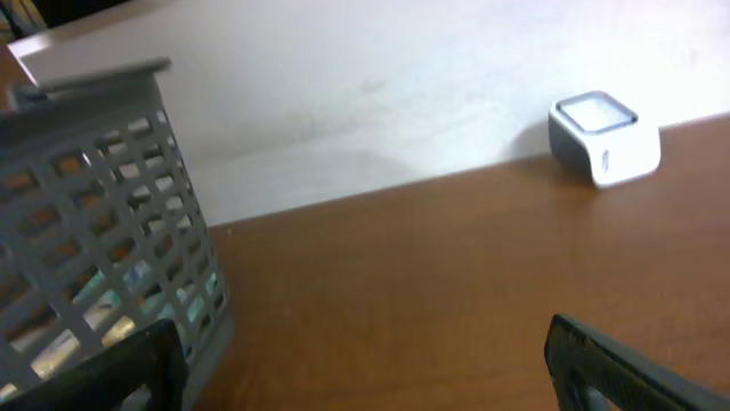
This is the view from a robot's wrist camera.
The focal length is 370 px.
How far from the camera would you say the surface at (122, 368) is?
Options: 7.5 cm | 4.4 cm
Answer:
7.5 cm
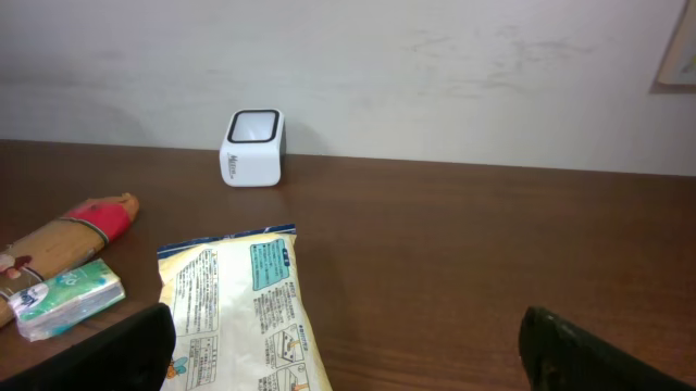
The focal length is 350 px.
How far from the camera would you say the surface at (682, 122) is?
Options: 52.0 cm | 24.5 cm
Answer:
52.0 cm
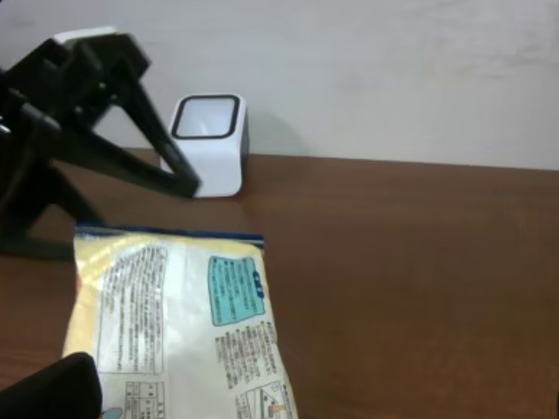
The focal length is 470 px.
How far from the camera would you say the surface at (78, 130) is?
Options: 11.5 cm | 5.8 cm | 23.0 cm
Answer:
23.0 cm
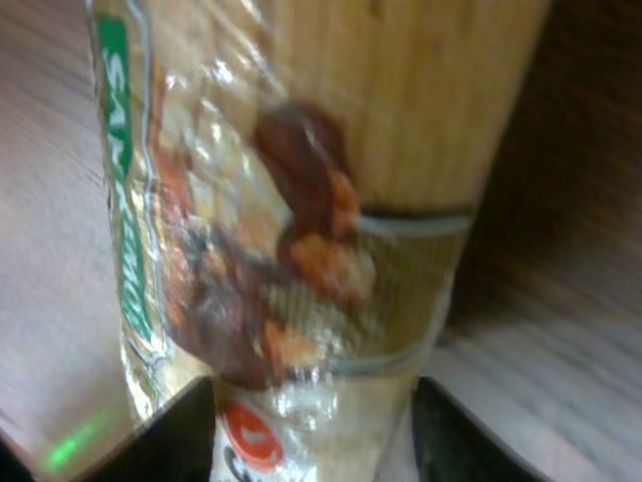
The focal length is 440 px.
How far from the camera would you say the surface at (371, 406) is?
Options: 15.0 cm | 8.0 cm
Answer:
8.0 cm
